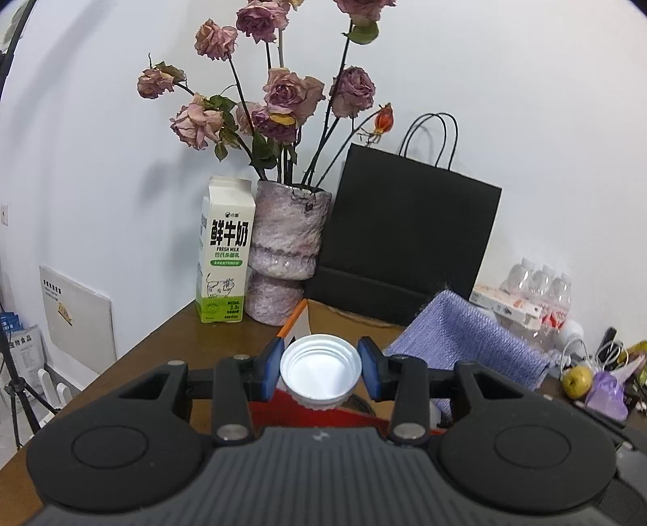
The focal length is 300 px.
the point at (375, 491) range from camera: 42 mm
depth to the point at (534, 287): 532 mm
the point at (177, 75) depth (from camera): 371 mm
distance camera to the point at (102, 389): 264 mm
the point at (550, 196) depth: 490 mm
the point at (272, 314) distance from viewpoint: 511 mm
